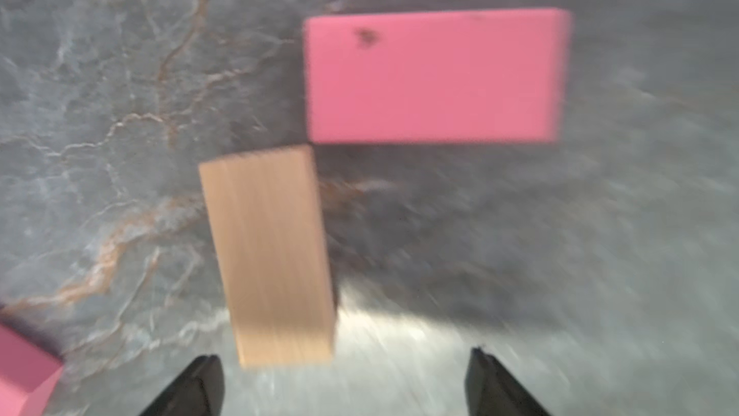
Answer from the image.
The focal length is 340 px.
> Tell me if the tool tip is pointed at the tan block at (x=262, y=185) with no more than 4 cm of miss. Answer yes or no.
No
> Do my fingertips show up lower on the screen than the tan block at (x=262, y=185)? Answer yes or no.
Yes
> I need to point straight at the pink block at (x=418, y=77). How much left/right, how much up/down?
Right: 1.9 cm; up: 7.2 cm
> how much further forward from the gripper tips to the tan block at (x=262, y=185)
2.0 cm
